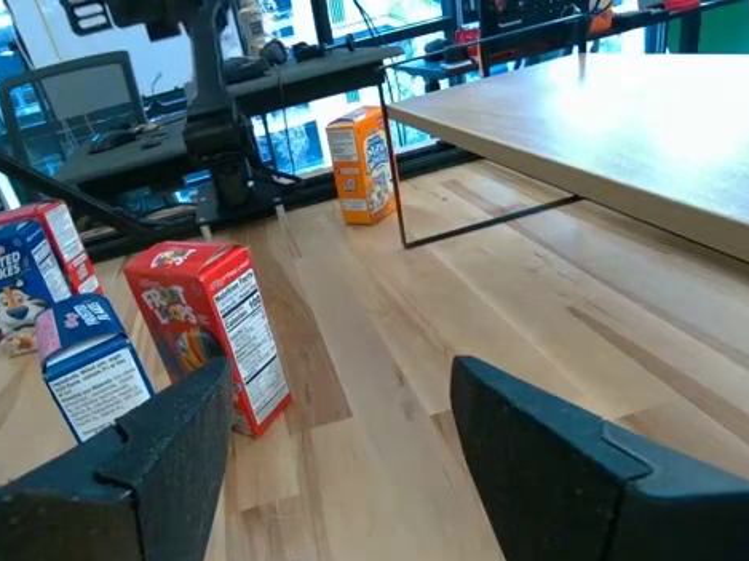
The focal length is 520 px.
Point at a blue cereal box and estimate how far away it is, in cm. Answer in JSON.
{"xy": [99, 385], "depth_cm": 23.7}
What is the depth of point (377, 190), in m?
0.618
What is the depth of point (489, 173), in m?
0.697
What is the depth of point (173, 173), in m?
1.076
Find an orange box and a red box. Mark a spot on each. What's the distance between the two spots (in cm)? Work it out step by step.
Orange box: pixel (358, 144), depth ≈ 58.1 cm
Red box: pixel (190, 278), depth ≈ 28.9 cm
Gap in the image plane ≈ 20.1 cm
Depth gap = 58.1 − 28.9 = 29.2 cm
Straight-line distance = √(gap in the image plane² + depth gap²) = √(20.1² + 29.2²) = 35.4 cm
